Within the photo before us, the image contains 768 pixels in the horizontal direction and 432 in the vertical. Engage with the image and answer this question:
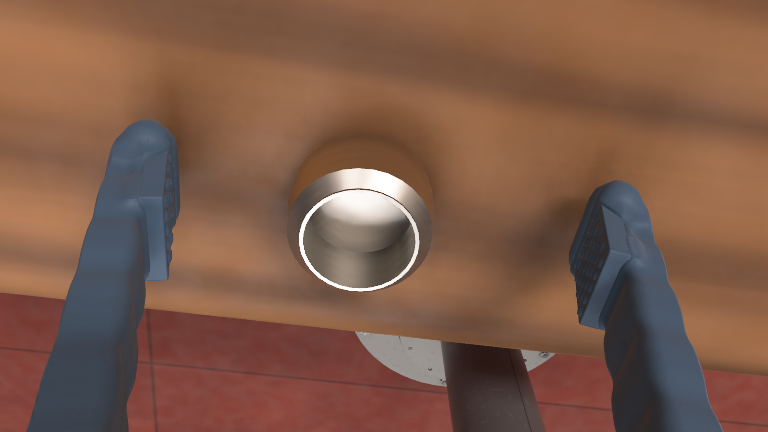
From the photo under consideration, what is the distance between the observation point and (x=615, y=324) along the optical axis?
0.136 meters

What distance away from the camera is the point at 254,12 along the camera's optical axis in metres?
0.158

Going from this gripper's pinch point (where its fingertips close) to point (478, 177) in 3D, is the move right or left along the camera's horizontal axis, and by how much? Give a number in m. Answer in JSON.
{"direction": "right", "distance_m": 0.031}

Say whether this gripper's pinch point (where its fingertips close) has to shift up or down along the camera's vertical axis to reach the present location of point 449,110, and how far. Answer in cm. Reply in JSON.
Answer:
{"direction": "up", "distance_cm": 2.6}

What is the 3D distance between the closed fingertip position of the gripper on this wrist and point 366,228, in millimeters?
18

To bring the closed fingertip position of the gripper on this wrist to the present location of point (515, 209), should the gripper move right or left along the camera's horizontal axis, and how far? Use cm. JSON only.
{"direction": "right", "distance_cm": 4.5}

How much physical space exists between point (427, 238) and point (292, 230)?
4.1cm

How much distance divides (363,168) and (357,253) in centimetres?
4.3

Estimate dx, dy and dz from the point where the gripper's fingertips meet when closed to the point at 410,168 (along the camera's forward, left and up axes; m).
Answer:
(-0.005, -0.008, 0.008)

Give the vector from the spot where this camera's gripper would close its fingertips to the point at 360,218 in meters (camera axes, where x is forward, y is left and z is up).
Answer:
(0.011, 0.008, -0.007)

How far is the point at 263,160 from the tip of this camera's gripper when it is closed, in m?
0.041

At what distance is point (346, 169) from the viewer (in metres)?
0.160

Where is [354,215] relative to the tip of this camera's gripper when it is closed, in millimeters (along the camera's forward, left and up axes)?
(11, 10, -6)

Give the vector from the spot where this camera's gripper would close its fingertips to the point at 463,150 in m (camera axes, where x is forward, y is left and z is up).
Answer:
(0.003, -0.025, 0.015)

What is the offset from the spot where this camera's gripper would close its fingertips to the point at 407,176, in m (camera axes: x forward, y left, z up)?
(-0.009, -0.007, 0.005)

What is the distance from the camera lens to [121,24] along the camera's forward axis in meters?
0.160

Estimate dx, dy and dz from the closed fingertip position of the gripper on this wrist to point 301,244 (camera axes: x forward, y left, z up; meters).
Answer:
(-0.010, 0.025, -0.015)

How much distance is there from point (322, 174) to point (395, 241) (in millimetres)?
43

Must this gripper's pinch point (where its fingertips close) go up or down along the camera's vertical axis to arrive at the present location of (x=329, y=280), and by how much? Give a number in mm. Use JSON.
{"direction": "down", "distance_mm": 27}

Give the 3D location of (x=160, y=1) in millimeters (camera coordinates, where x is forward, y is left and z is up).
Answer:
(157, 63, 60)
